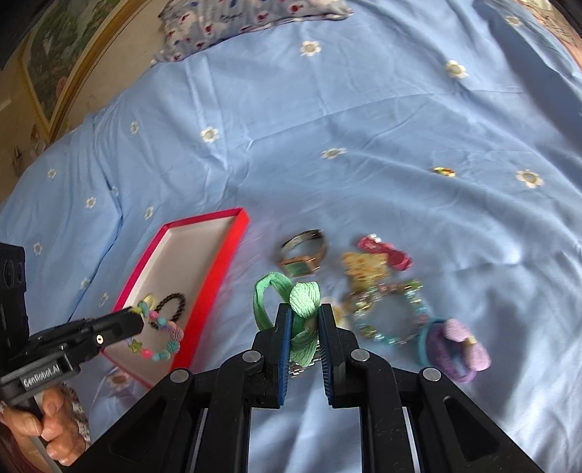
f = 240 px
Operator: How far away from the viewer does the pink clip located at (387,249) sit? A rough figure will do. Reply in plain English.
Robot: The depth at the pink clip located at (387,249) is 22 cm.
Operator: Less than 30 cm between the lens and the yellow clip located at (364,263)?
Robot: yes
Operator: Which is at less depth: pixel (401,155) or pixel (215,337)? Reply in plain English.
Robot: Out of pixel (401,155) and pixel (215,337), closest to the camera is pixel (215,337).
